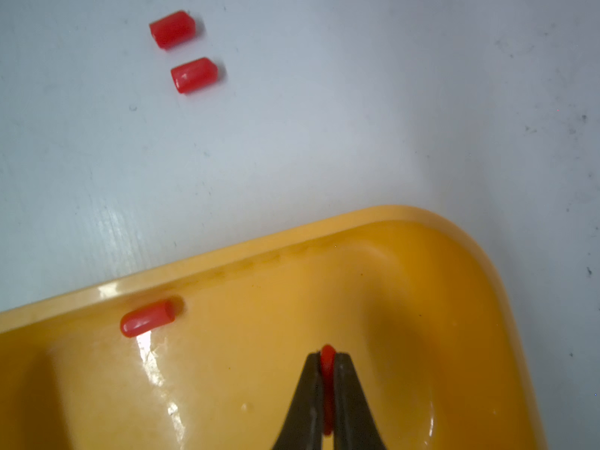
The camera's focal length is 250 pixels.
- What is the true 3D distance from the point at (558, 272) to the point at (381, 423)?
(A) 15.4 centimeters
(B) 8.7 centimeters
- A
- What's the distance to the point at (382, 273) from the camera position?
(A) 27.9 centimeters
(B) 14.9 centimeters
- B
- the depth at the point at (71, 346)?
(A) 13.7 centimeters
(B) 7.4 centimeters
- A
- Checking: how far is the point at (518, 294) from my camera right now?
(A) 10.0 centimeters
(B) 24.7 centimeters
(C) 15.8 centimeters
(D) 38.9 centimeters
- C
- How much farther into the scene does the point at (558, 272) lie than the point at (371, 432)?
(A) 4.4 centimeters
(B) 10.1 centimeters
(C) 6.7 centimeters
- B
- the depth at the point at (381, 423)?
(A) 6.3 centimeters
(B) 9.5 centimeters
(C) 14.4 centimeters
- C
